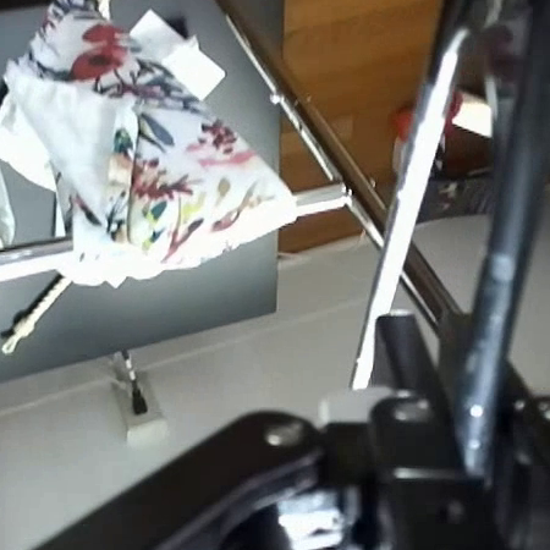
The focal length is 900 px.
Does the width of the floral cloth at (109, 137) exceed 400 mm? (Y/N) N
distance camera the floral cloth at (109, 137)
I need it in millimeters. 690
